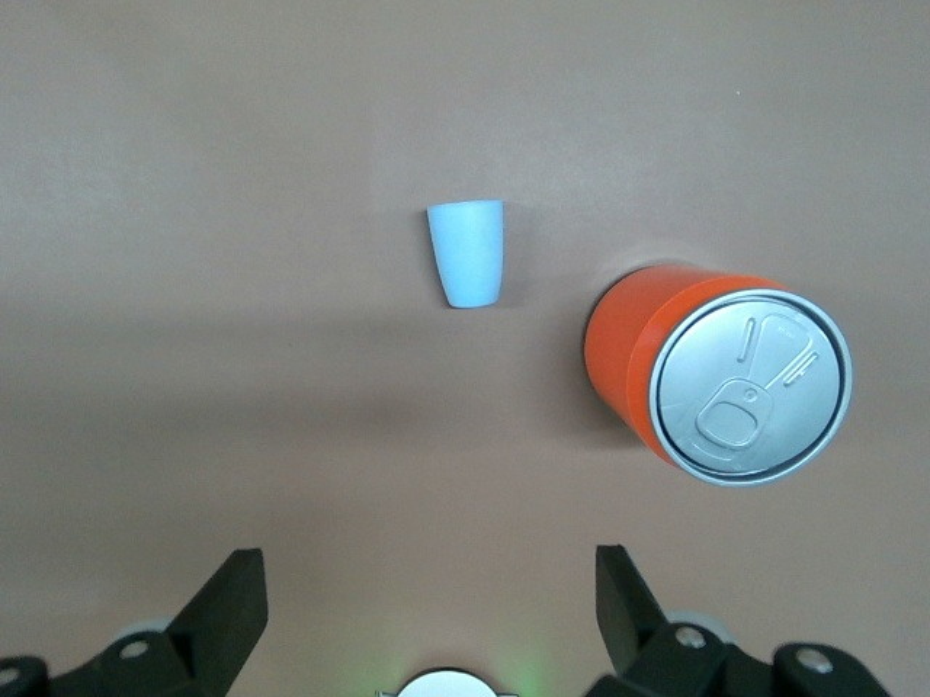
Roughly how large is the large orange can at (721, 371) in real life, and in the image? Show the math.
Physical span ≈ 24.7 cm
Edge pixels: (597, 304), (834, 433)
Span in pixels = √((834 − 597)² + (433 − 304)²) = 270 px
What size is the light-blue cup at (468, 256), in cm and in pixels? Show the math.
Physical span ≈ 10.9 cm
Edge pixels: (464, 202), (472, 307)
Span in pixels = √((472 − 464)² + (307 − 202)²) = 105 px
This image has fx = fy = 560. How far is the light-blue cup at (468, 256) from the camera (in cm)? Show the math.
Distance = focal length × physical span ÷ span in pixels = 560 × 10.9 ÷ 105 = 58.1 cm
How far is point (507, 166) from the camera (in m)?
0.603
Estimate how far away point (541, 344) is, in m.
0.644
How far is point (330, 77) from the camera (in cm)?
58.3
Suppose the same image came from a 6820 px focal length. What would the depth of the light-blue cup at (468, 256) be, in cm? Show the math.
Distance = focal length × physical span ÷ span in pixels = 6820 × 10.9 ÷ 105 = 708.0 cm
